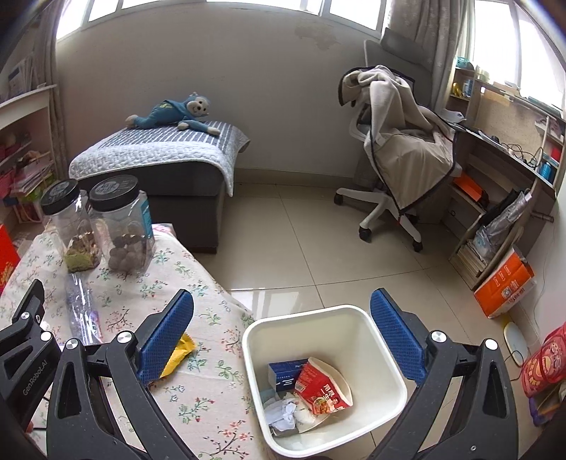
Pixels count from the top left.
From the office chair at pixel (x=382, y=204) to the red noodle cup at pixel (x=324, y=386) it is 93.7 centimetres.
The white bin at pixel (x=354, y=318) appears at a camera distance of 36.2 centimetres.
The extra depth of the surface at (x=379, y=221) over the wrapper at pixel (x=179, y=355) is 93.3 centimetres.
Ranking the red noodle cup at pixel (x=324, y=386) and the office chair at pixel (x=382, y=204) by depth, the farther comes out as the office chair.
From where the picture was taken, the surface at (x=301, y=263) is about 81.7 centimetres away.
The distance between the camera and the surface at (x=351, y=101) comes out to 91.7 centimetres.
